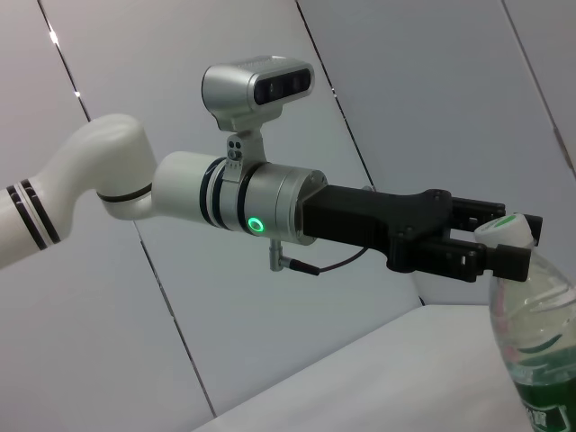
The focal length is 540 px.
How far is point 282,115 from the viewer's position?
922 mm

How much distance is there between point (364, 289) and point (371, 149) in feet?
0.783

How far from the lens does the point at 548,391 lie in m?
0.334

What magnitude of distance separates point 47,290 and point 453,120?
61.7 centimetres

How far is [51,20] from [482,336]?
768 millimetres

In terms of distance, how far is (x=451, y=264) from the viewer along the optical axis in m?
0.334

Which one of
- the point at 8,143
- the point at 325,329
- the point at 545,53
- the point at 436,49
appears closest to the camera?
the point at 545,53

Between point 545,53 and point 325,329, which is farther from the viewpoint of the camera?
point 325,329

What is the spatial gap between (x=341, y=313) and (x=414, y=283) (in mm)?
146

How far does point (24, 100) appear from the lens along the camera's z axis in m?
0.810

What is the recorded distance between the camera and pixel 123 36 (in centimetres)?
86.1

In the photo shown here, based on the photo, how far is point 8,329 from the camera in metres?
0.775

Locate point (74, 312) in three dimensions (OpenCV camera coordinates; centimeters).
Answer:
(-32.1, 14.0, 80.3)

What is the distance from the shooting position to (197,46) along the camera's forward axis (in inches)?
35.12

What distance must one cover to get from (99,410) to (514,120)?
68.8 cm

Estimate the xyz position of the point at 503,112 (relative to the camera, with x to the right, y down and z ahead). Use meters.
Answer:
(0.246, -0.123, 0.646)

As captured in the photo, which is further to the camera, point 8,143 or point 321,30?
point 321,30

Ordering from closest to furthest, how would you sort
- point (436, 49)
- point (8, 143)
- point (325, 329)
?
point (436, 49)
point (8, 143)
point (325, 329)

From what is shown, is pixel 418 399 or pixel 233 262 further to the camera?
pixel 233 262

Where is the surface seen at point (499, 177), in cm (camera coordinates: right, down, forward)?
(25.9, -5.0, 69.2)

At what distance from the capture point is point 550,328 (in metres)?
0.328

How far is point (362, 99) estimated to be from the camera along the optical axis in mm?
888

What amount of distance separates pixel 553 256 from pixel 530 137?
15.2 centimetres
